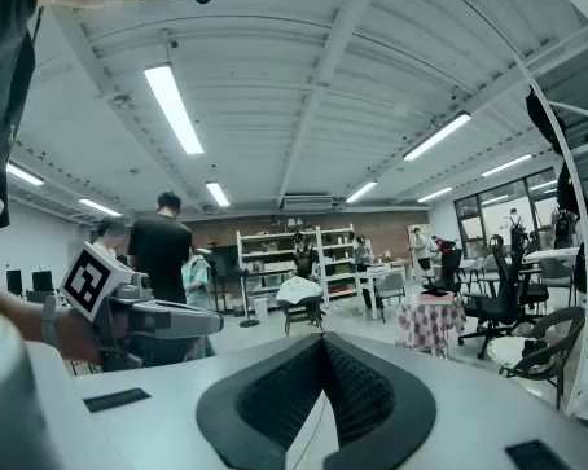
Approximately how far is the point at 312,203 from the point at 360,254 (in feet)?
5.825

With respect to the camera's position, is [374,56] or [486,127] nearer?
[374,56]

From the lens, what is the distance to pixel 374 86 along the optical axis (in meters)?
1.696

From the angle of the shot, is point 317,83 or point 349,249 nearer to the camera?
point 317,83

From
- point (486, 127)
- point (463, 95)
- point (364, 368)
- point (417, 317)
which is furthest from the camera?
point (486, 127)

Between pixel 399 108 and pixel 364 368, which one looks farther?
pixel 399 108

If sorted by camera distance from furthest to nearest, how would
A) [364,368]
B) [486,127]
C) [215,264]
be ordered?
[215,264] > [486,127] > [364,368]

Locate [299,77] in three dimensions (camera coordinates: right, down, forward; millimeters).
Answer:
(4, -1541, 1638)

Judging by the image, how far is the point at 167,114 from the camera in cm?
143.2

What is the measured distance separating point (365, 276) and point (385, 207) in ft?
7.862

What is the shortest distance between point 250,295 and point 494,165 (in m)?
6.028

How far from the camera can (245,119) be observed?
220.2 cm

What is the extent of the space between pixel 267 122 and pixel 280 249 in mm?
2918

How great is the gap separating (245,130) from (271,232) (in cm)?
269.7

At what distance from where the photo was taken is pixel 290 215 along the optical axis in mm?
4854

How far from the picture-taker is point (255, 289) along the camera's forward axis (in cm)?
434.3

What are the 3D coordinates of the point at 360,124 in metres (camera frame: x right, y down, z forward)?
(0.859, -1.503, 2.358)

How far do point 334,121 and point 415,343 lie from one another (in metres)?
2.604

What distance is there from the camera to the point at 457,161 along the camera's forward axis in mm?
3127

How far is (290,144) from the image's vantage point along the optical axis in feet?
9.007

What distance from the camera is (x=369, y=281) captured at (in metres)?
3.000

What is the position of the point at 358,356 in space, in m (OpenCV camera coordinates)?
(0.027, 0.054, 0.076)

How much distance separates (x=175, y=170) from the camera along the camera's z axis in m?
3.092
